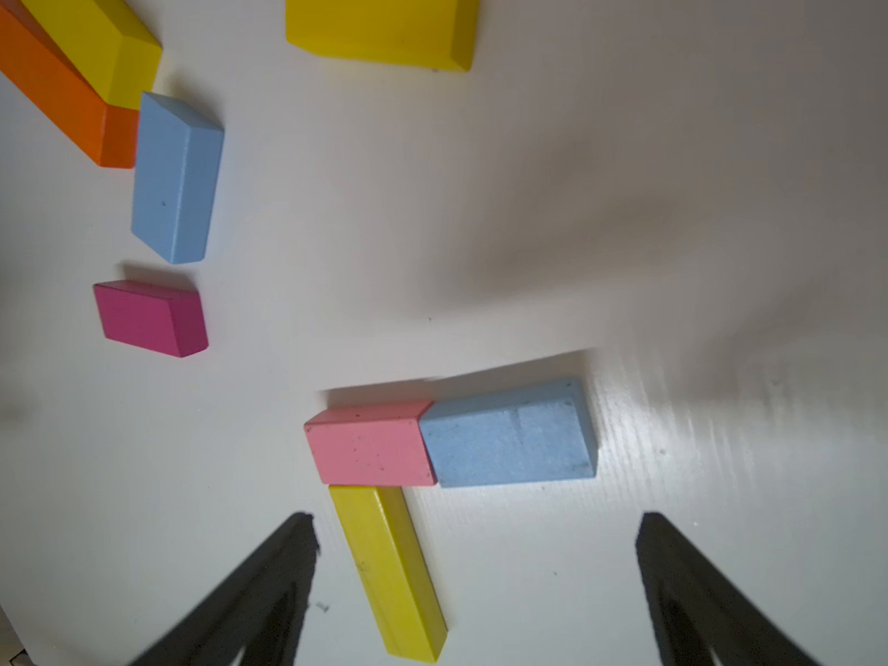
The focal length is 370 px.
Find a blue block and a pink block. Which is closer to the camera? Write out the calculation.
Blue block: pixel (180, 140), depth ≈ 14.9 cm
Pink block: pixel (154, 317), depth ≈ 18.1 cm
Comparison: 14.9 < 18.1
Closer: blue block
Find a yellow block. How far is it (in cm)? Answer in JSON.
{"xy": [372, 509], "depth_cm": 16.4}
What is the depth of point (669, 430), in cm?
12.6
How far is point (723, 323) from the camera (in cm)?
11.2
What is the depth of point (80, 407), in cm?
24.7
